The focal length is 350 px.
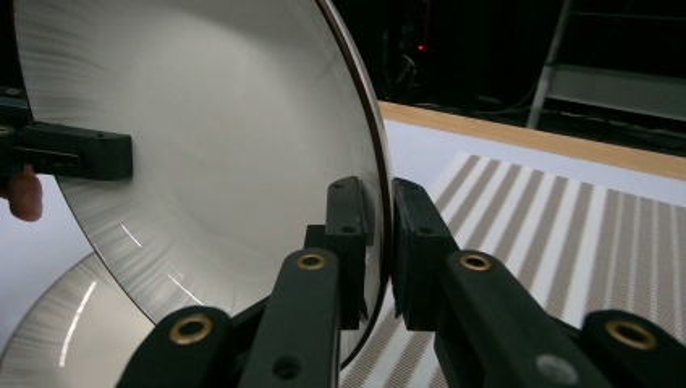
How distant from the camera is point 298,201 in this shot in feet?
0.450

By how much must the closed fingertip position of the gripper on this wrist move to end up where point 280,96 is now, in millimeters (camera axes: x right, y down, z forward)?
(-30, -41, 10)

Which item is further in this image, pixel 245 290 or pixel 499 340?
pixel 245 290

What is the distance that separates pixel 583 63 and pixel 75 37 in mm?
1677

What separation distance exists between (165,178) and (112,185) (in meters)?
0.029

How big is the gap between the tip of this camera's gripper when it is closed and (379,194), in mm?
24

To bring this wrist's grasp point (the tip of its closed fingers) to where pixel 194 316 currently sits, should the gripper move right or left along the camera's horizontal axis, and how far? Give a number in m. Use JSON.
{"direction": "left", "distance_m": 0.033}

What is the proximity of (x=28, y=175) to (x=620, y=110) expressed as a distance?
6.227ft

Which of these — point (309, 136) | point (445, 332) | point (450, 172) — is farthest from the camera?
point (450, 172)

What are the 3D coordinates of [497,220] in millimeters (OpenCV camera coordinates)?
(139, 24, 316)

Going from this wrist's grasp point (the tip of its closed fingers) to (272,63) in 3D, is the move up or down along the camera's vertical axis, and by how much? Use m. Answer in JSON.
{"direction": "up", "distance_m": 0.050}

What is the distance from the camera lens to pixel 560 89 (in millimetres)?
1434

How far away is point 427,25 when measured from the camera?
1693mm

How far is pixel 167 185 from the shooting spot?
0.175 meters

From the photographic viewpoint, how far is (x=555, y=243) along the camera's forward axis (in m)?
0.289

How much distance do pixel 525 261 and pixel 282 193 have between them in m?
0.222

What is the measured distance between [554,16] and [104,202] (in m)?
1.720

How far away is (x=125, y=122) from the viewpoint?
0.168 meters

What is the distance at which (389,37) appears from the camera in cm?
170.2

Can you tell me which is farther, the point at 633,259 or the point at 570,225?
the point at 570,225

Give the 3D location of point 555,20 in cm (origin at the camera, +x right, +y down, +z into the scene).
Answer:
(85.3, -69.5, 139.5)

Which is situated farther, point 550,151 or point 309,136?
point 550,151

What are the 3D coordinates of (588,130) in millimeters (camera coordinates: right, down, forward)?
(1127, -292, 1602)

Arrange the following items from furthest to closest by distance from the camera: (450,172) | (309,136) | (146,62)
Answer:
(450,172), (146,62), (309,136)

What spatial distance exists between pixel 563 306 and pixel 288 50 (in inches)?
9.81

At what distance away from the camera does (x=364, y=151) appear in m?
0.099

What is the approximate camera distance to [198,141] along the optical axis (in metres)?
0.162
